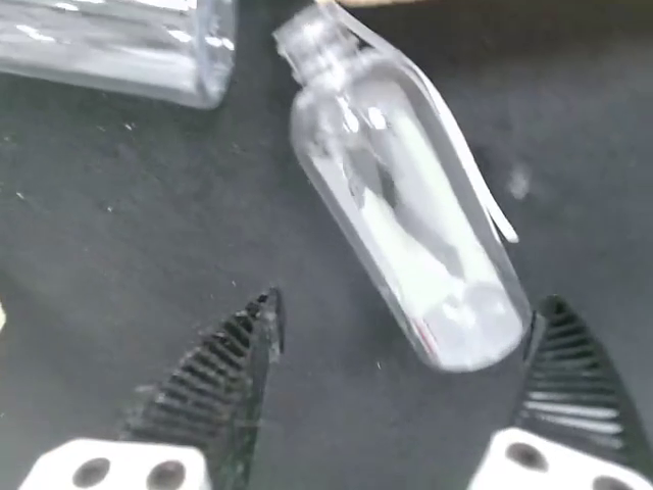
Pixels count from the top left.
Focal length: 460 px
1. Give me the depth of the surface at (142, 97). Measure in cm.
15.7 cm
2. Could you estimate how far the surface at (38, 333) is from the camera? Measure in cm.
20.7 cm
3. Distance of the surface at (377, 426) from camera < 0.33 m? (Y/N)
Y
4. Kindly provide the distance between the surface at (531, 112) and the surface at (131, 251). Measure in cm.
15.5 cm
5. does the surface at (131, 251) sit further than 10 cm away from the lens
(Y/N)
Y
